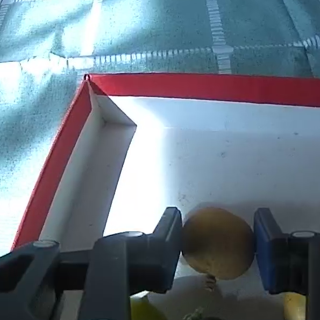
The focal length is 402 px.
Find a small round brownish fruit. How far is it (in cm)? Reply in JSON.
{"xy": [217, 244], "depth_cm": 13.9}
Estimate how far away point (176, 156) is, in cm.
20.5
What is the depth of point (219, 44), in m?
0.267
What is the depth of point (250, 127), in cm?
21.1
